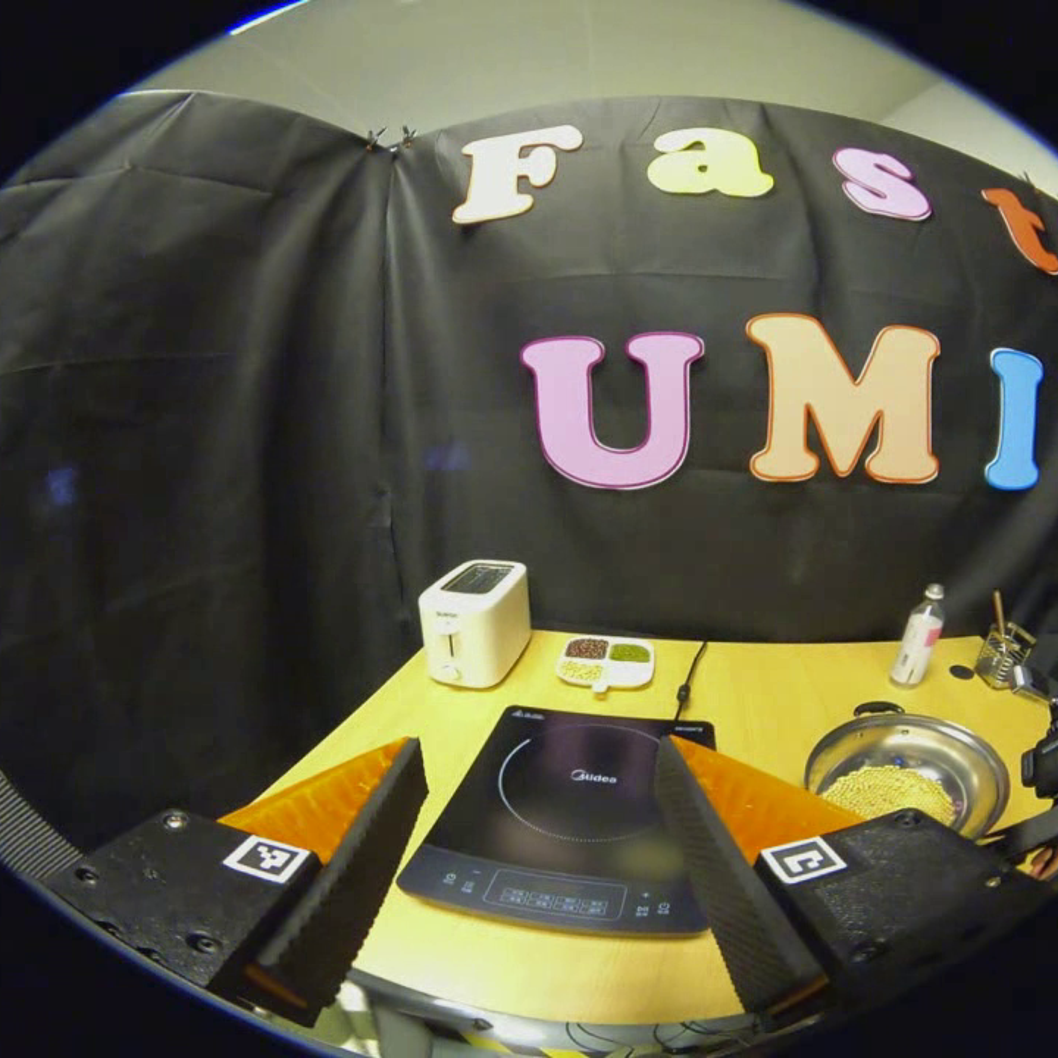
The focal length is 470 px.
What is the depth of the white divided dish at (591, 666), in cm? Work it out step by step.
Physical size ≈ 15.8 cm
Edge pixels: (556, 665), (653, 665)
Size in the image = 653 - 556 = 97 px
Distance from the camera = focal length · physical size / size in the image = 470 · 15.8 / 97 = 76.6 cm
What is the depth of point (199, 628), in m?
0.600
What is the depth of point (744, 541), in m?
0.742
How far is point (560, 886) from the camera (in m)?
0.286
